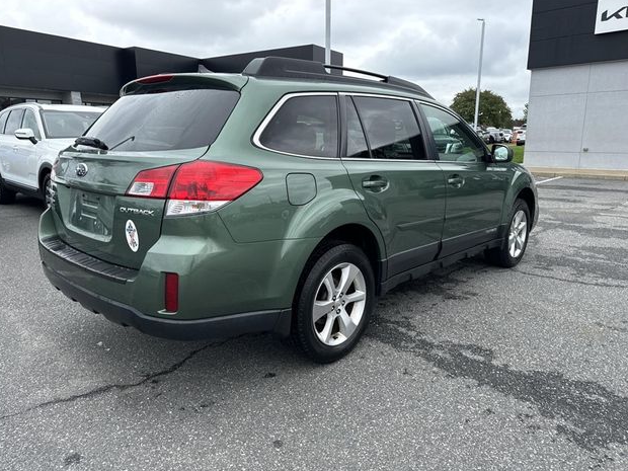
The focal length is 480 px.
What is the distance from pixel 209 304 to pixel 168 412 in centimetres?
68

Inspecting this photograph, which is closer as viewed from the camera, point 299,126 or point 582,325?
point 299,126

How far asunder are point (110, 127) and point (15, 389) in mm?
1668

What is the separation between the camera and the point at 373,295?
10.9ft

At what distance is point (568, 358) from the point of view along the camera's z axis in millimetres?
3157

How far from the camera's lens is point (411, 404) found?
263cm

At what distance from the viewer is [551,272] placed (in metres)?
5.10

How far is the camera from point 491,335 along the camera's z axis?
3.50m

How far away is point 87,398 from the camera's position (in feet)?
8.78

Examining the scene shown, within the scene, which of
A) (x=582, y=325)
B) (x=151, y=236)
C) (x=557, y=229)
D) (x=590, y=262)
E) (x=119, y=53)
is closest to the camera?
(x=151, y=236)

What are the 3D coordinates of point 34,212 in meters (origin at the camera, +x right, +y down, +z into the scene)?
(-4.81, -0.40, 8.28)

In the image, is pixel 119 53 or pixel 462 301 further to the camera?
pixel 119 53

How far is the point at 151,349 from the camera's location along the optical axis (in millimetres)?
3238

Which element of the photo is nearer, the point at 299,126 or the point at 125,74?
the point at 299,126

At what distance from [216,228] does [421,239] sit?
1849 mm

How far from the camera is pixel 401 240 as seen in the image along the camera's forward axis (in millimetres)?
3441

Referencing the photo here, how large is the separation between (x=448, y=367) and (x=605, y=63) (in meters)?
16.7

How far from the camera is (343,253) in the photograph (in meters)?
2.95

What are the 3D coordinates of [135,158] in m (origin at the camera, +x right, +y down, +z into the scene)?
(-0.95, -0.41, 2.55)

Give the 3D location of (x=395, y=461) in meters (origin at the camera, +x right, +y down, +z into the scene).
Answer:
(0.37, 1.03, 2.19)

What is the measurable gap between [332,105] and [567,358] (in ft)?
7.39

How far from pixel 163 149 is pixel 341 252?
118 centimetres

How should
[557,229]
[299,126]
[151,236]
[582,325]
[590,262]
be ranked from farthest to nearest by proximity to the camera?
[557,229]
[590,262]
[582,325]
[299,126]
[151,236]
